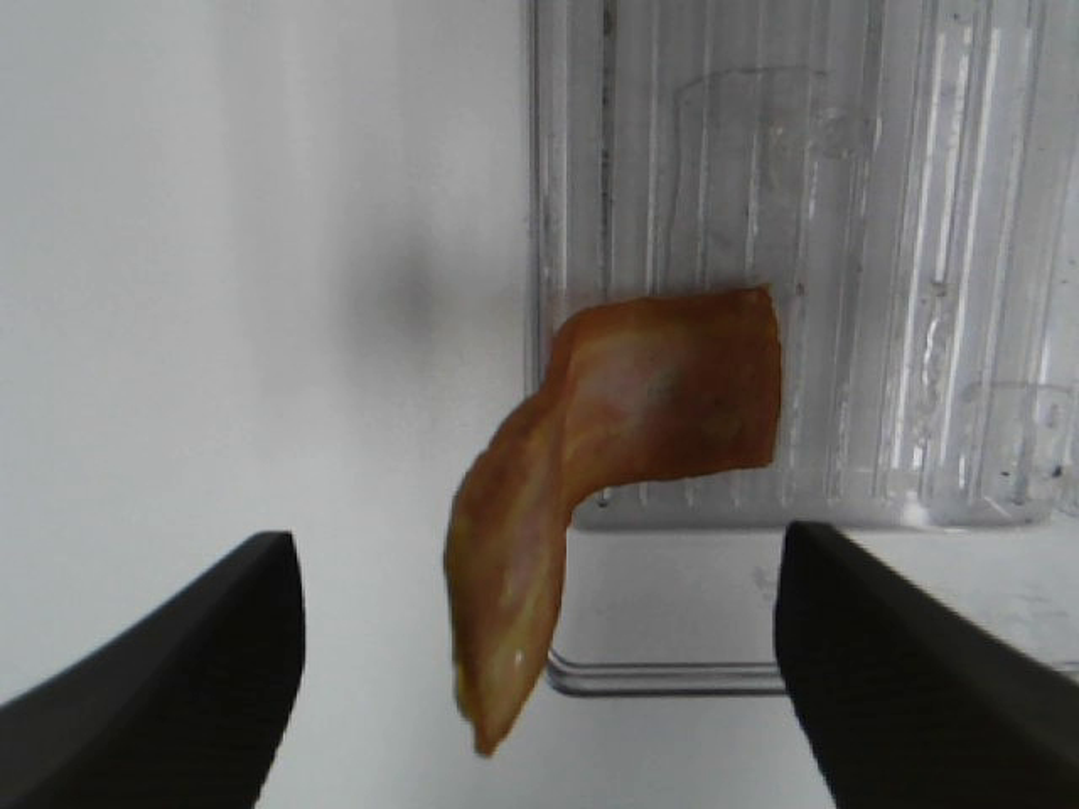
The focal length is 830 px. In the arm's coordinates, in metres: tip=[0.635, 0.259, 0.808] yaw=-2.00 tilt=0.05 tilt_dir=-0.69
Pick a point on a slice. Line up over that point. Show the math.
Slice: pixel (661, 386)
Going straight down, the gripper lands at: (535, 581)
Offset right in the image ≈ 0.030 m
Offset up in the image ≈ 0.006 m
Image right, in the arm's axes = (cos(yaw), sin(yaw)) = (cos(-2.00), sin(-2.00)) = (-0.416, -0.909)
Image up, in the arm's axes = (-sin(yaw), cos(yaw)) = (0.909, -0.416)
Move = offset right × image right + offset up × image up = 0.030 × (-0.416, -0.909) + 0.006 × (0.909, -0.416) = (-0.007, -0.030) m
Target = tip + move = (0.635, 0.259) + (-0.007, -0.030) = (0.628, 0.229) m
Length of the move = √((-0.007)² + (-0.030)²) = 0.031 m
Lined up before moving (within 0.02 m)? 0.031 ≥ 0.02, so no
